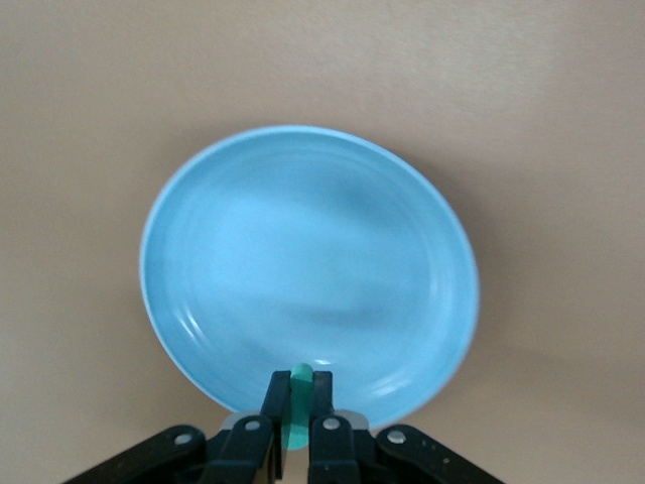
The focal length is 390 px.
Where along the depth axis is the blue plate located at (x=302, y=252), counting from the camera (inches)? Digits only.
9.4
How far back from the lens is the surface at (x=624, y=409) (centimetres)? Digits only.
25.3
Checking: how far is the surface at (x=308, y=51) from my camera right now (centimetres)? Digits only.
20.4
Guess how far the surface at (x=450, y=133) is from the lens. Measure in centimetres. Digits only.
20.9
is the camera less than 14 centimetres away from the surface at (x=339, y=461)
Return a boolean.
True
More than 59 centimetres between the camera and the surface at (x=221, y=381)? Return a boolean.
False
